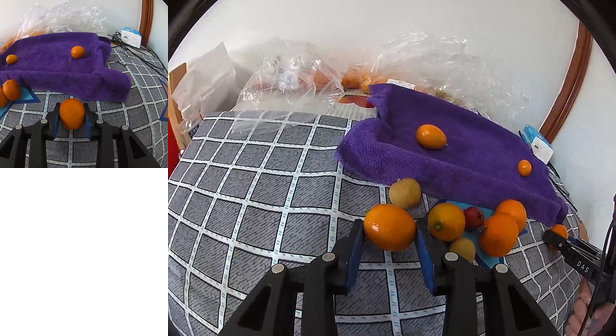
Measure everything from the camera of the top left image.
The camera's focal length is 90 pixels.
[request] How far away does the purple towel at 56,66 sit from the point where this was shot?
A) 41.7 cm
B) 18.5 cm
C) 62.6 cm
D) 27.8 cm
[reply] B) 18.5 cm
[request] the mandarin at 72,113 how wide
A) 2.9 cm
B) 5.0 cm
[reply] A) 2.9 cm
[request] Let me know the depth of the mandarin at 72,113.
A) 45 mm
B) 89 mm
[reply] B) 89 mm
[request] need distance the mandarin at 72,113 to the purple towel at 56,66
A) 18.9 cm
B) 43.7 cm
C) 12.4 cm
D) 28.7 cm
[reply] C) 12.4 cm
